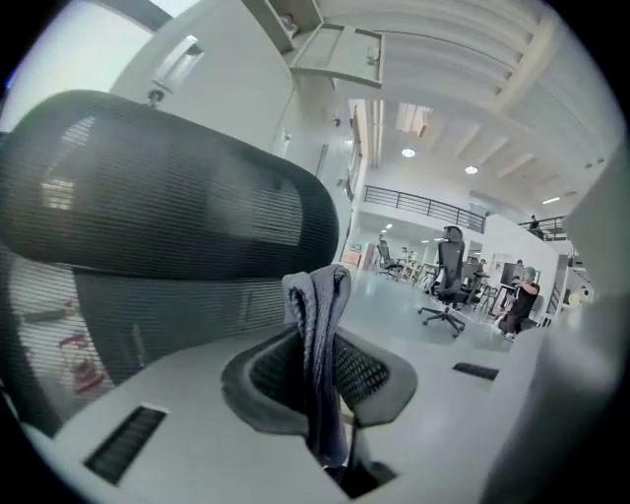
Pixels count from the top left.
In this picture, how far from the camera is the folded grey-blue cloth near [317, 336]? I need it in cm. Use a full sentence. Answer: The folded grey-blue cloth near [317, 336] lies at roughly 9.2 cm from the camera.
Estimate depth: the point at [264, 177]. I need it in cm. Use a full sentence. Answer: Seen from the camera, the point at [264, 177] lies at a depth of 16.4 cm.
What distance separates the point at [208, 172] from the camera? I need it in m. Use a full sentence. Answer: In camera coordinates, the point at [208, 172] has a depth of 0.121 m.
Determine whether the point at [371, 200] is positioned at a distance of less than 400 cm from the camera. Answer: No
